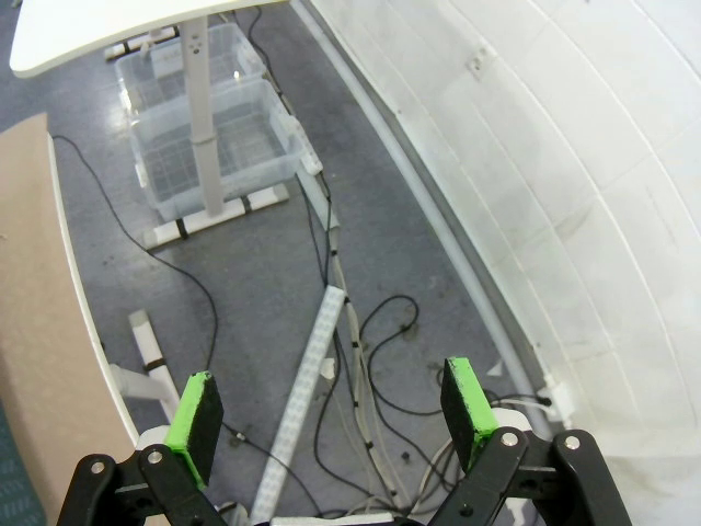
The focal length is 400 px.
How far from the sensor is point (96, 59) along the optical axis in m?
1.38

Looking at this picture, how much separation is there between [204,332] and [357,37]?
128.6cm

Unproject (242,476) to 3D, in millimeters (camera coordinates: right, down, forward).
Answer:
(-317, 589, 1043)

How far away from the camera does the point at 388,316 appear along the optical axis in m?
1.28

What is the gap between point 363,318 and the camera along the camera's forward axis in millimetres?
1267

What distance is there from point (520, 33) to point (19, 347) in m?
1.13

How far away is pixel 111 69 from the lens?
4.497 ft

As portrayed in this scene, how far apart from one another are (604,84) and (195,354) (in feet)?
4.26

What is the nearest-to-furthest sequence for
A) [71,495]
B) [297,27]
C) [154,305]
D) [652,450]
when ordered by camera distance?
[71,495], [652,450], [154,305], [297,27]

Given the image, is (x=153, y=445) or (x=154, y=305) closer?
(x=153, y=445)

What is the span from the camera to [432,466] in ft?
3.80

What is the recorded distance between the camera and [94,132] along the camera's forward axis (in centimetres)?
127.1

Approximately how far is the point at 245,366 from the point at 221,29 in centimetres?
129.3

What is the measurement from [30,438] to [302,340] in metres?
0.98

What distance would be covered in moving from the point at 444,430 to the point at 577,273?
64.1 cm

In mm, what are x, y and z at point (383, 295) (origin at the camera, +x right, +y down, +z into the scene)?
(110, 65, 1305)

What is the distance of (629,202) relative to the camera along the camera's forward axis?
0.76 m

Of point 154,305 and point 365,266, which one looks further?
point 365,266

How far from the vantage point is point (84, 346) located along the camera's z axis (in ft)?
0.91

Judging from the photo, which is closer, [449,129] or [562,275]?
[562,275]

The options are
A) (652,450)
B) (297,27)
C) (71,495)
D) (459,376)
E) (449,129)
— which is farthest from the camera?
(297,27)

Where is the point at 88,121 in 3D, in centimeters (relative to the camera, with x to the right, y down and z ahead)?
(-105.7, -62.2, 127.8)

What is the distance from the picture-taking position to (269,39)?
157.7cm
